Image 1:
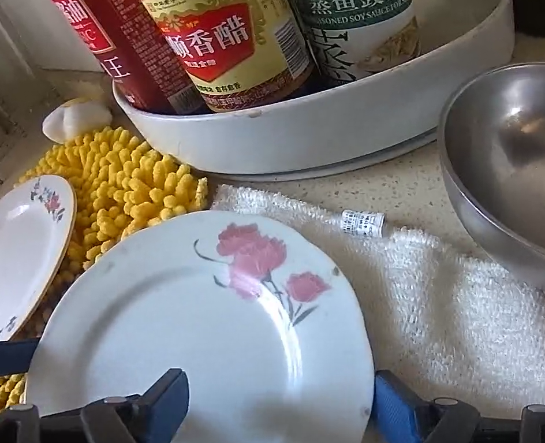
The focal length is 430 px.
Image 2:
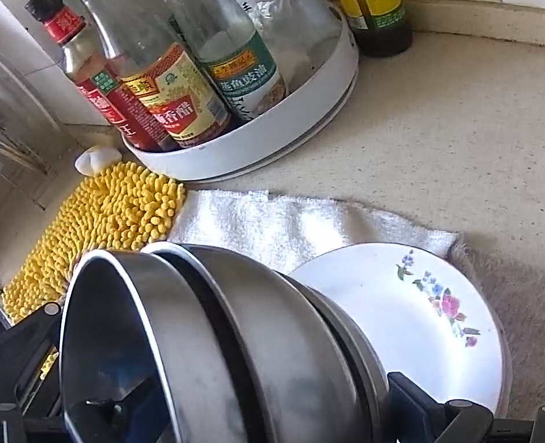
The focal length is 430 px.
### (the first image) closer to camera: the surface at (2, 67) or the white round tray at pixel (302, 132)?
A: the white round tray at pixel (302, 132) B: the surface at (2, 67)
A

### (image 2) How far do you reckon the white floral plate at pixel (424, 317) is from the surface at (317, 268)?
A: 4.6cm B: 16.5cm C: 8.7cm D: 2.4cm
C

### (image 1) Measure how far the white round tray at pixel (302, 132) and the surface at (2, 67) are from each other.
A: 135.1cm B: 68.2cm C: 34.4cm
C

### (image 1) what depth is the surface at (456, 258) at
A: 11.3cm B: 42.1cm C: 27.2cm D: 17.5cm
D

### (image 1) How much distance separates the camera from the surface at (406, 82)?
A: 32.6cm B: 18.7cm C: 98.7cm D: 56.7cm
B

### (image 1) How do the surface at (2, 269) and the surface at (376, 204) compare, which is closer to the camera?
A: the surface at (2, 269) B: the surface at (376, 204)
B

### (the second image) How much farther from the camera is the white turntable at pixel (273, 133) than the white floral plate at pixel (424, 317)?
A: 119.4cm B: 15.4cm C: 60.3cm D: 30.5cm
B

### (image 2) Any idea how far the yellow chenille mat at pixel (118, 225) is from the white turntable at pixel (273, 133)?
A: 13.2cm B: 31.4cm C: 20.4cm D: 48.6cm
C

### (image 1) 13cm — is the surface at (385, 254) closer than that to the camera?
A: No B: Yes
A

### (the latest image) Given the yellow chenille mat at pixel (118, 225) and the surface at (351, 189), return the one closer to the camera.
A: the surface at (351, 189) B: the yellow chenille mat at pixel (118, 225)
A

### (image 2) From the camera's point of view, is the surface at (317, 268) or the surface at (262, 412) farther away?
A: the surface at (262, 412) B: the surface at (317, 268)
B

